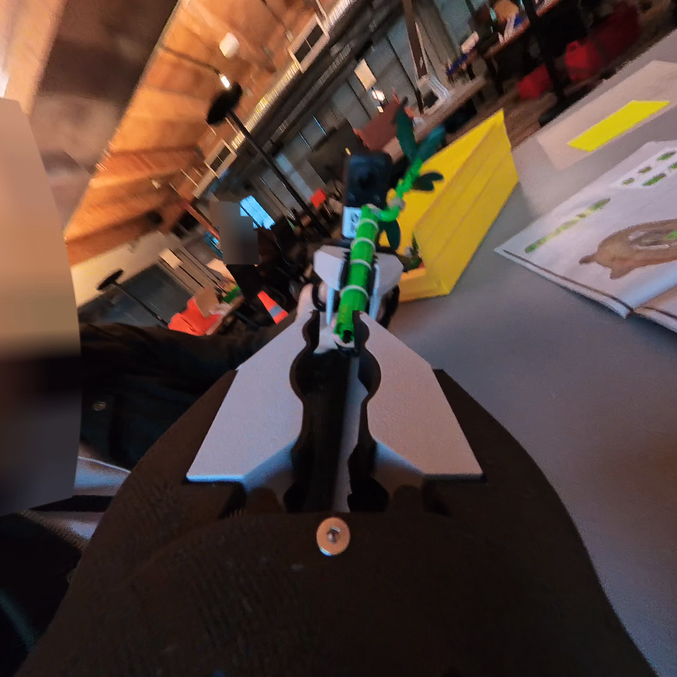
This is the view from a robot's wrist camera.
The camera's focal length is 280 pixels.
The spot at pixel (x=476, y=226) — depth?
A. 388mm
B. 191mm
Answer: A. 388mm
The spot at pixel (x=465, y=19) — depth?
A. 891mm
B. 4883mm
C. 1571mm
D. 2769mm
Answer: B. 4883mm
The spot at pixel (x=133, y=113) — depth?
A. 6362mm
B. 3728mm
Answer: B. 3728mm
